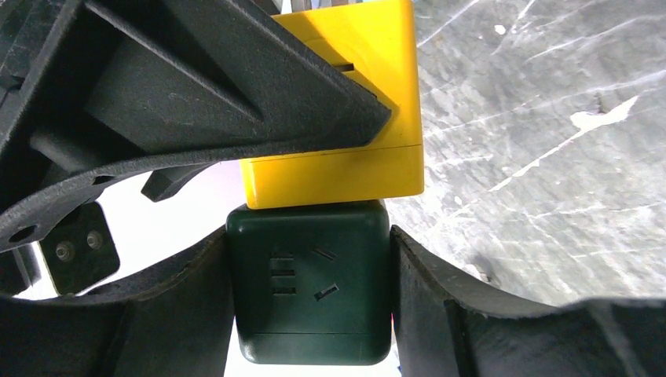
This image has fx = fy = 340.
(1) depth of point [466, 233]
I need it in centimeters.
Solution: 30.9 centimeters.
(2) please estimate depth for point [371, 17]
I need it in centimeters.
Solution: 9.8 centimeters.
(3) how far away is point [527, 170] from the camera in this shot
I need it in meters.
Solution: 0.237 meters.
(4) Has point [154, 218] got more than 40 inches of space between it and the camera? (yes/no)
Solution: No.
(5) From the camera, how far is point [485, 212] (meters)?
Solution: 0.282 meters.
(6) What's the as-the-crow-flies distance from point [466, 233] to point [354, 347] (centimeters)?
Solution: 22.7 centimeters.
